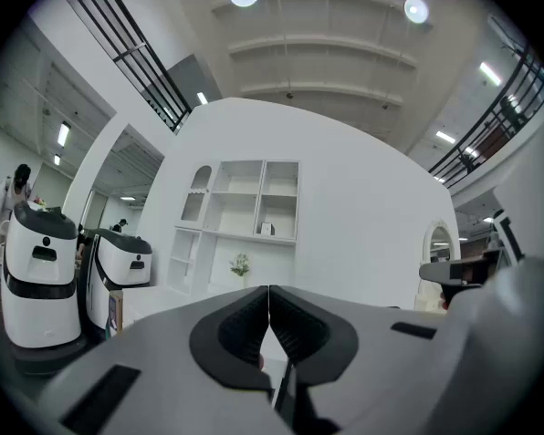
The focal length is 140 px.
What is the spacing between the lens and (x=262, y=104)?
174.9cm

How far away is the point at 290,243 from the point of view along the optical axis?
894 millimetres

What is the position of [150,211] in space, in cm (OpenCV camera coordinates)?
(-156.3, -9.1, 141.8)

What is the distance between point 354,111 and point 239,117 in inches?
130.79

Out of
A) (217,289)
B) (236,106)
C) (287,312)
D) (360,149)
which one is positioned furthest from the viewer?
(236,106)

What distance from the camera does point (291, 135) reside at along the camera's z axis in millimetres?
1446

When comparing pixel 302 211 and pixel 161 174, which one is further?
pixel 161 174

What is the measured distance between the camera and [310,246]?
1.061 meters

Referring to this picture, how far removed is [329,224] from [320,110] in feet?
12.211

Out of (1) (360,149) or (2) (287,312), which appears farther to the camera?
(1) (360,149)

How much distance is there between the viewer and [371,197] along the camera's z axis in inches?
43.82

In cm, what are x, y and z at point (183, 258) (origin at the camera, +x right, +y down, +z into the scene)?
(-79.5, 37.1, 108.6)

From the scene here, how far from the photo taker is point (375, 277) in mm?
909

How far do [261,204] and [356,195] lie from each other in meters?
0.857

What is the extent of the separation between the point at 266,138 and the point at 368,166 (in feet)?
3.744

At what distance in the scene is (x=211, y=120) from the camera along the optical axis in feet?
5.854

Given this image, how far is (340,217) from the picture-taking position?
1.100 meters

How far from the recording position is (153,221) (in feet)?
4.460

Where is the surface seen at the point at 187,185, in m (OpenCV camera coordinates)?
(-0.753, -0.291, 1.101)

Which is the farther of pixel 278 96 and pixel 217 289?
pixel 278 96

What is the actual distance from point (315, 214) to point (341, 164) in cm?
61.3

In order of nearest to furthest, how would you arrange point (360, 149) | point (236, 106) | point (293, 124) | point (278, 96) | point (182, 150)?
point (360, 149)
point (293, 124)
point (182, 150)
point (236, 106)
point (278, 96)

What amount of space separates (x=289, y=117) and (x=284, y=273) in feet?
5.990
